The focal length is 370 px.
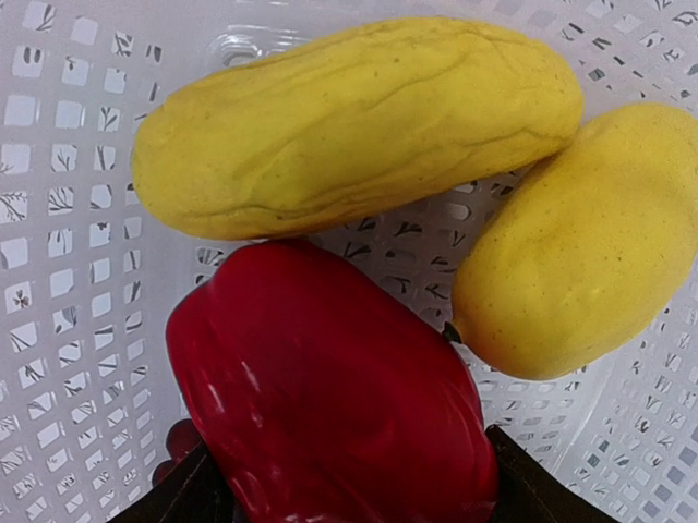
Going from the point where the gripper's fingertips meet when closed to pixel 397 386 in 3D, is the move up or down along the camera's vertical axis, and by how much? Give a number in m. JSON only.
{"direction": "up", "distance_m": 0.028}

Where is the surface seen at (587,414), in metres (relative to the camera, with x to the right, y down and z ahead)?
(0.127, 0.083, 0.160)

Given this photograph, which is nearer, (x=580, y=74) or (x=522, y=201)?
(x=522, y=201)

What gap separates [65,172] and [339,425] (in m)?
0.134

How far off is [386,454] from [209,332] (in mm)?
43

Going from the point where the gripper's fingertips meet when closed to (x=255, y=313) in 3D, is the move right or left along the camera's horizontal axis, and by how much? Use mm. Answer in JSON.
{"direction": "left", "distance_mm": 21}

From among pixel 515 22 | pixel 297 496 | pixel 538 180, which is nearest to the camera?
pixel 297 496

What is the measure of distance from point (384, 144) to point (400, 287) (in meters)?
0.070

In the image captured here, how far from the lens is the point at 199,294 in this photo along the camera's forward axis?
0.262 ft

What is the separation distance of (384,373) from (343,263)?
0.101 ft

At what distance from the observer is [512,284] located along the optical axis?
0.085 m

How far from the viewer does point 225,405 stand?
6.9 cm

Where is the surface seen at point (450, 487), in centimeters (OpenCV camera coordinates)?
(2.0, 4.6, 6.3)

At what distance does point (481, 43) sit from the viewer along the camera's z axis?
2.70 inches

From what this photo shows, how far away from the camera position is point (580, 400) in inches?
6.15

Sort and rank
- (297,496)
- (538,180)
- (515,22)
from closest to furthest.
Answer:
(297,496) → (538,180) → (515,22)

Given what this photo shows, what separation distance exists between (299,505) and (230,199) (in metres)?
0.063

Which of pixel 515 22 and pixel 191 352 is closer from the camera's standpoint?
pixel 191 352

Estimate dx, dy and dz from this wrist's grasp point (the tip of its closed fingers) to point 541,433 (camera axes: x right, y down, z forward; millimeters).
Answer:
(96, 37, 66)

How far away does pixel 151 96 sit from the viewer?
10.9 cm

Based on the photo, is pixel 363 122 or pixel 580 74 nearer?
pixel 363 122

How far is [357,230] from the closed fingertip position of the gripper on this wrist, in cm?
7.0

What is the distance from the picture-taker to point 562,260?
0.262ft

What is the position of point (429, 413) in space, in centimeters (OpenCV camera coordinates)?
(1.5, 3.0, 6.7)

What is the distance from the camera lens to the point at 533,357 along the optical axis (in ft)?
0.284

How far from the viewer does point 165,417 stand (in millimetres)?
139
